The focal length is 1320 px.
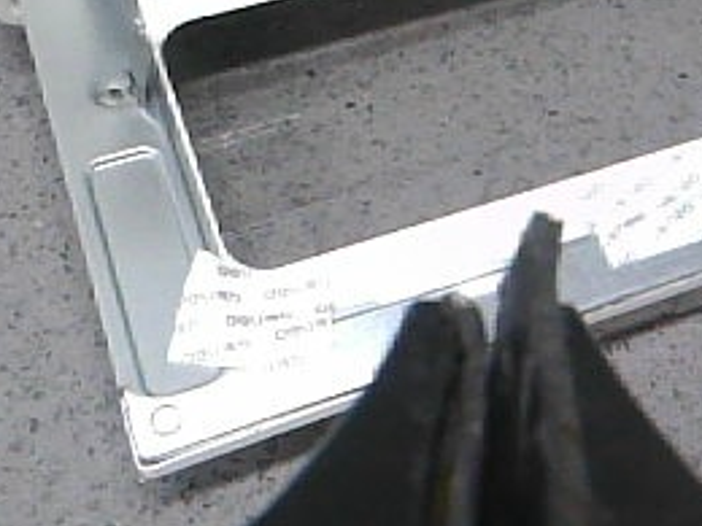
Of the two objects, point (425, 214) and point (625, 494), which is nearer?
point (625, 494)

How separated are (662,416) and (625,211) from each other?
5.5 cm

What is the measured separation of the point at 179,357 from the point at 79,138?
7.2 cm

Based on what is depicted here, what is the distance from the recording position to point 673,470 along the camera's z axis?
90mm

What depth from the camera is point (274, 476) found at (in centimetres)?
34.6

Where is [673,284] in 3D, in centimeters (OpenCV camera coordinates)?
(8.1, 0.6, 33.1)

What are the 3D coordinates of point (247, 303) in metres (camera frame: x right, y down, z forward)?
(-0.025, 0.009, 0.330)

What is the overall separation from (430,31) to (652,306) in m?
0.124

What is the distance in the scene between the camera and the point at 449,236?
1.120 feet

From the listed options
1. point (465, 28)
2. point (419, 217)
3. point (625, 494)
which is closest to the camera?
point (625, 494)

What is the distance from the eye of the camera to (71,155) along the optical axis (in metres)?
0.356

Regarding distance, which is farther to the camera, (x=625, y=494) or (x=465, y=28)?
(x=465, y=28)

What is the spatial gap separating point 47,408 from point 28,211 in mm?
63

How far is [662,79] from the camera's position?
16.16 inches

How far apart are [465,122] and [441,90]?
0.015 metres

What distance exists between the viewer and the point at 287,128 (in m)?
0.405

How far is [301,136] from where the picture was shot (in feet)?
1.323

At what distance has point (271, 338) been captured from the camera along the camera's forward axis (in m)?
0.325

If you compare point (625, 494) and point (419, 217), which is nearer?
point (625, 494)

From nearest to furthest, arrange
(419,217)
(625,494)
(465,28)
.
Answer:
(625,494) < (419,217) < (465,28)

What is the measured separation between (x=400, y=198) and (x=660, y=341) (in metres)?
0.086

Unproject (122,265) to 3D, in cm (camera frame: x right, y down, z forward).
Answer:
(-5.6, 0.0, 33.8)

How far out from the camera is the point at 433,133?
1.318ft
